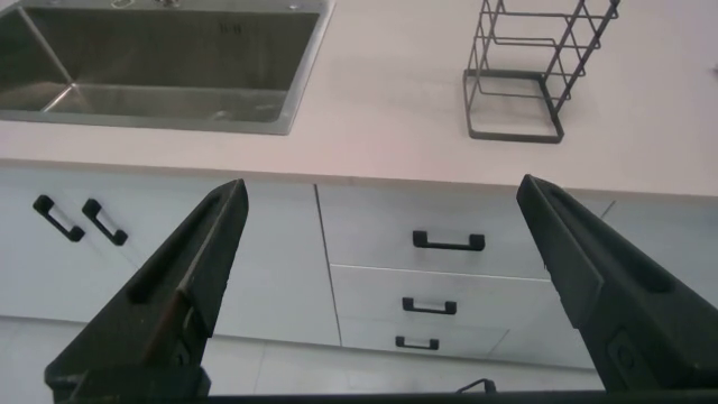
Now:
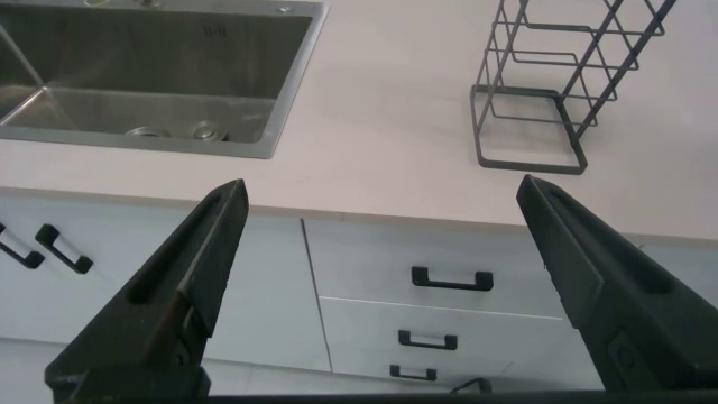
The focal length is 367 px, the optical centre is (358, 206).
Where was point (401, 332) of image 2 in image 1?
[405, 300]
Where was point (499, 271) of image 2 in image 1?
[490, 233]
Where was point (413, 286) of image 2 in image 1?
[414, 249]
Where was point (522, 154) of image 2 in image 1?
[507, 126]
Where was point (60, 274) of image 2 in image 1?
[96, 248]
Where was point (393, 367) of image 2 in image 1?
[398, 338]
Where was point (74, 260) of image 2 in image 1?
[113, 233]
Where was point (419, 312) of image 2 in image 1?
[420, 277]
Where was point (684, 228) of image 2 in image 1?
[649, 186]
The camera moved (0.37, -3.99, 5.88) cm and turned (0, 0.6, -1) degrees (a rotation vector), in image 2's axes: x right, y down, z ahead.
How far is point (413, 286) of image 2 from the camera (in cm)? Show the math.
Same point in image 1: (414, 249)
Lens distortion: small
Without the rotation = (414, 249) rotated by (0, -0.6, 1) degrees = (409, 250)
Disparity in y = 250 - 286 = -36 px
Pixels from centre = 250 - 206 = 44 px
Depth = (focal length * move down - pixels from centre * move ahead) / disparity = (367 * (-3.99) - 44 * 5.88) / (-36) = (-1464.33 - 258.72) / (-36) = -1723.05 / (-36) = 47.9 cm
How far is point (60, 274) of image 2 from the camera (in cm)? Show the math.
Same point in image 1: (96, 248)
Lens distortion: small
Without the rotation = (96, 248) rotated by (0, -0.6, 1) degrees = (89, 244)
Disparity in y = 244 - 274 = -30 px
Pixels from centre = 244 - 206 = 38 px
Depth = (focal length * move down - pixels from centre * move ahead) / disparity = (367 * (-3.99) - 38 * 5.88) / (-30) = (-1464.33 - 223.44) / (-30) = -1687.77 / (-30) = 56.3 cm
